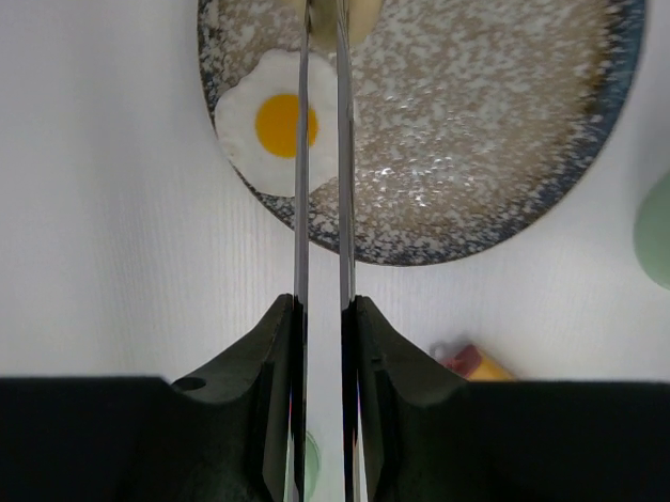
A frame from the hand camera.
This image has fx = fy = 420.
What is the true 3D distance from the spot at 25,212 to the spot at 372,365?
0.324 metres.
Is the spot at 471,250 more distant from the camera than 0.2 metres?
Yep.
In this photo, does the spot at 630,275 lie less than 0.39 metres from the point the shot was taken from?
Yep.
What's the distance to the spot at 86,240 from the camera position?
0.307 metres.
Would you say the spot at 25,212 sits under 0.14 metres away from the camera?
Nope.
